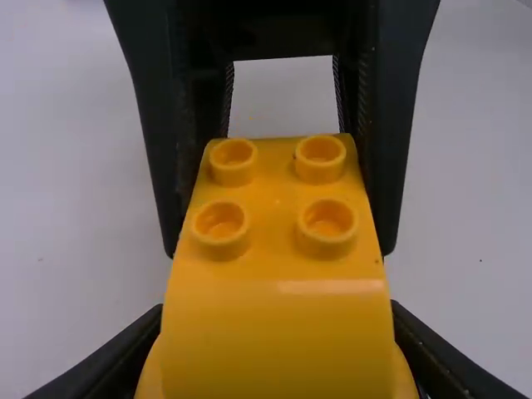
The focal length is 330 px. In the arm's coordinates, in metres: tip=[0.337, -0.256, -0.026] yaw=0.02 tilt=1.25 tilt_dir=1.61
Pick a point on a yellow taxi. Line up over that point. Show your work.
Yellow taxi: pixel (279, 333)
Going straight down, the gripper lands at: (274, 320)
Gap right in the picture ≈ 0.002 m
Gap up in the picture ≈ -0.023 m
Picture right, in the arm's axes = (cos(yaw), sin(yaw)) = (cos(0.02), sin(0.02)) = (1.000, 0.020)
Picture up, in the arm's axes = (-sin(yaw), cos(yaw)) = (-0.020, 1.000)
Move = gap right * picture right + gap up * picture up = 0.002 * (1.000, 0.020) + (-0.023) * (-0.020, 1.000) = (0.002, -0.023) m
Goal = tip + move = (0.337, -0.256) + (0.002, -0.023) = (0.339, -0.279) m
Distance to move = sqrt(0.002^2 + (-0.023)^2) = 0.023 m
Already lined up (within 0.02 m)? 0.023 >= 0.02, so no
